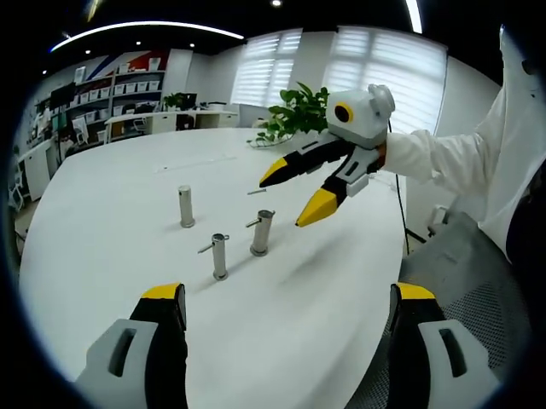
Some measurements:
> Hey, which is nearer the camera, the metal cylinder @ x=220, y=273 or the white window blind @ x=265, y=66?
the metal cylinder
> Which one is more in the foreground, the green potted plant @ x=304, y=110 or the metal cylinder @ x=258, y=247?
the metal cylinder
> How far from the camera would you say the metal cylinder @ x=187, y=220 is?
approximately 25.5 cm
